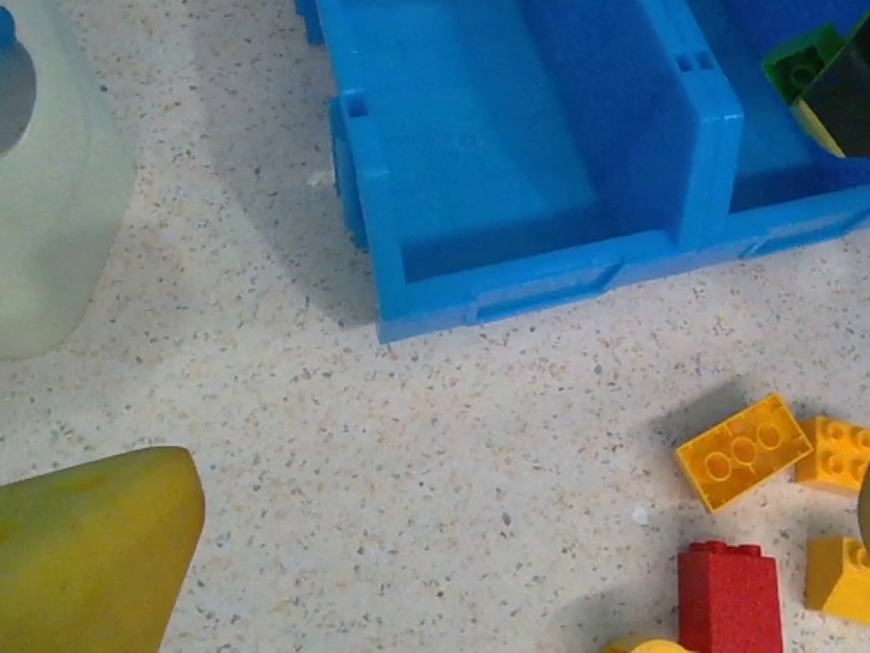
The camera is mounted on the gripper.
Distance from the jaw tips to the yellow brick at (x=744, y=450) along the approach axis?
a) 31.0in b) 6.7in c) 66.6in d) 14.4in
b)
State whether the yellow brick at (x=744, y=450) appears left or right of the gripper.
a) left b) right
b)
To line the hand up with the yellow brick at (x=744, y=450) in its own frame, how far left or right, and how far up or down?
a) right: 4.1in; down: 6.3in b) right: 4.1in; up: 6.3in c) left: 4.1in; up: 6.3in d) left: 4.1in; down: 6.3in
a)
